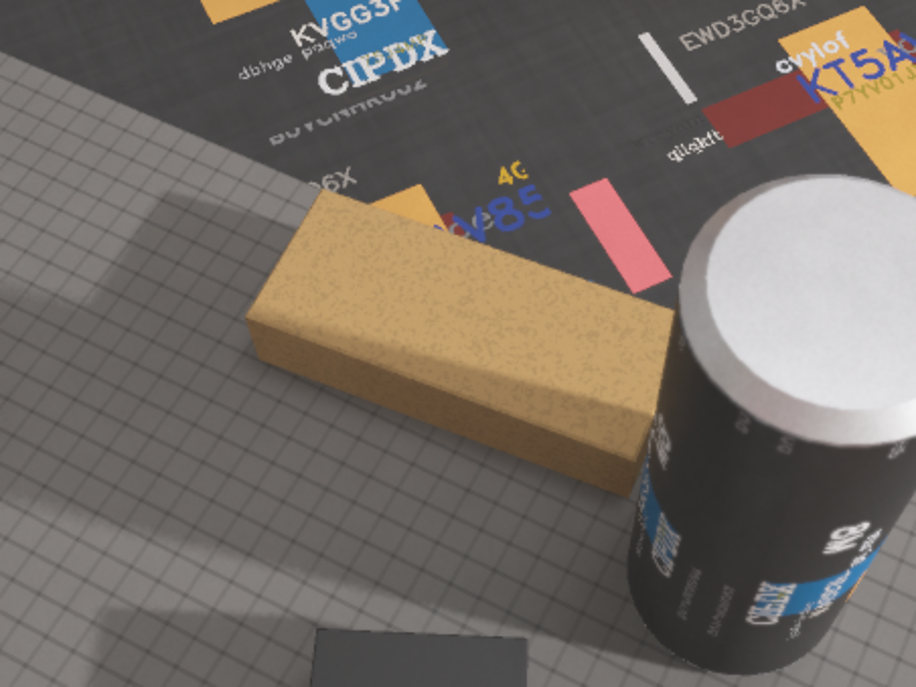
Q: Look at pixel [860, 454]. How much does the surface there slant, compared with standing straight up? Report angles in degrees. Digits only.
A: 1
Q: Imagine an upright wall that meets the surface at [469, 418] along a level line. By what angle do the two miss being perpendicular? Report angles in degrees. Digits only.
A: 90
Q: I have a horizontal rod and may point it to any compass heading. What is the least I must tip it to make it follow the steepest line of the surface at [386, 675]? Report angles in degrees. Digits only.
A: 0
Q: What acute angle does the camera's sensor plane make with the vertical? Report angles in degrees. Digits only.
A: 60
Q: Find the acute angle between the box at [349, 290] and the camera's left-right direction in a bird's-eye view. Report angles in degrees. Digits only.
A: 24
